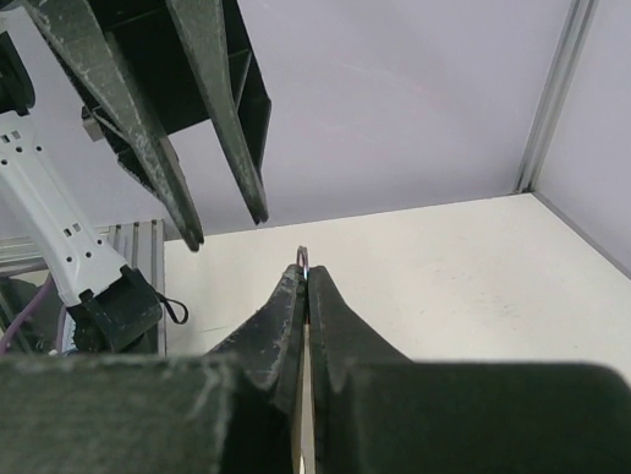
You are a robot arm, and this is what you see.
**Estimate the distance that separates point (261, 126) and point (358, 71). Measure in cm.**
61.5 cm

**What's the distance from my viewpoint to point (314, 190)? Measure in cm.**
87.6 cm

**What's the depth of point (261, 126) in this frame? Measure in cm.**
19.1 cm

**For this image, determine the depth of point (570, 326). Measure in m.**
0.663 m

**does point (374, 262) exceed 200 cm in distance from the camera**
No

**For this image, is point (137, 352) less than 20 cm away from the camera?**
No

